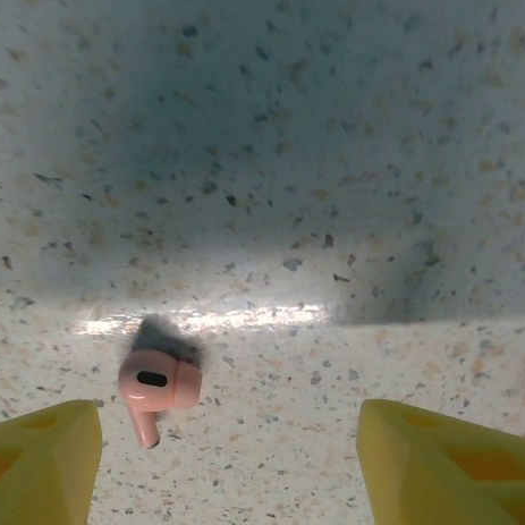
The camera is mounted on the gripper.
Q: By how much, and which way, is the pink earbud @ (158, 382) off to the side of the gripper (inches)?
A: left 0.7 inches
Q: Moving forward 1.5 inches along where it's aimed, does the hand stay short of the pink earbud @ (158, 382)?
A: Yes
B: No
A: B
